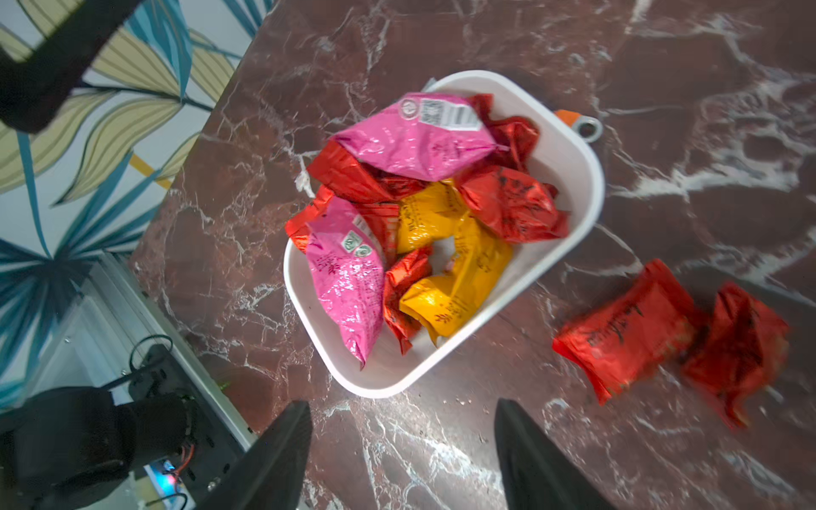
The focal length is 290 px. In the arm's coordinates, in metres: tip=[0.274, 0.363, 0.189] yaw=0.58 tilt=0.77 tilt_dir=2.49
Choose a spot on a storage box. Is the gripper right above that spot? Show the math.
Storage box: at (589, 190)
Going straight down, the gripper lands at: (462, 362)
Gap right in the picture ≈ 0.097 m
Gap up in the picture ≈ 0.112 m
Picture right, in the arm's axes = (cos(yaw), sin(yaw)) = (cos(0.58), sin(0.58)) = (0.836, 0.548)
Picture up, in the arm's axes = (-sin(yaw), cos(yaw)) = (-0.548, 0.836)
Move = gap right × picture right + gap up × picture up = 0.097 × (0.836, 0.548) + 0.112 × (-0.548, 0.836) = (0.020, 0.147) m
New position = tip + move = (0.274, 0.363) + (0.020, 0.147) = (0.294, 0.510) m
Length of the move = √(0.020² + 0.147²) = 0.148 m
Lined up (within 0.02 m)? 0.148 ≥ 0.02, so no
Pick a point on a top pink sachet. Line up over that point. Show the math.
Top pink sachet: at (415, 137)
Going straight down, the gripper lands at: (462, 362)
Gap right in the picture ≈ -0.015 m
Gap up in the picture ≈ 0.152 m
Picture right, in the arm's axes = (cos(yaw), sin(yaw)) = (cos(0.58), sin(0.58)) = (0.836, 0.548)
Picture up, in the arm's axes = (-sin(yaw), cos(yaw)) = (-0.548, 0.836)
Move = gap right × picture right + gap up × picture up = -0.015 × (0.836, 0.548) + 0.152 × (-0.548, 0.836) = (-0.096, 0.119) m
New position = tip + move = (0.274, 0.363) + (-0.096, 0.119) = (0.178, 0.482) m
Length of the move = √((-0.096)² + 0.119²) = 0.153 m
Lined up already (within 0.02 m)? 0.153 ≥ 0.02, so no
